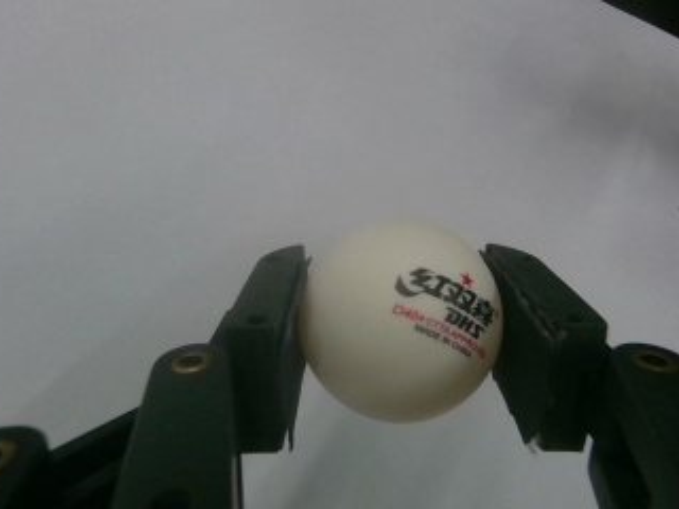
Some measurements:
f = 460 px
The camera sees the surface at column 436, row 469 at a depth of 15.3 centimetres.
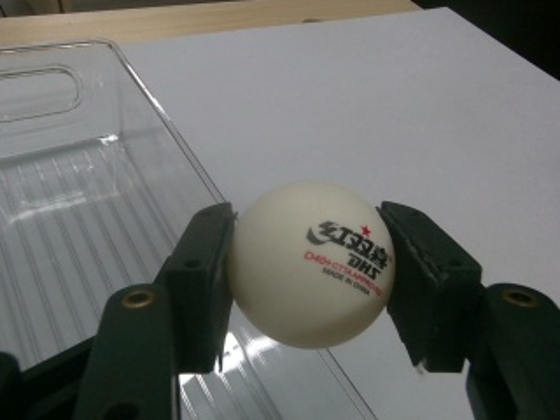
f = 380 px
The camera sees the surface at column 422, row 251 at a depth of 7.0 centimetres.
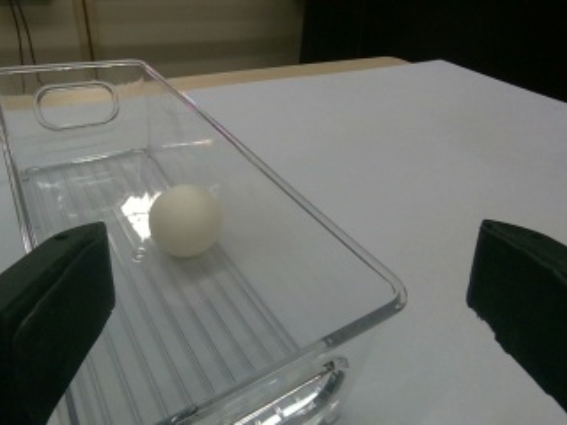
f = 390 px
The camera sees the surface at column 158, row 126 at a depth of 27.4 centimetres.
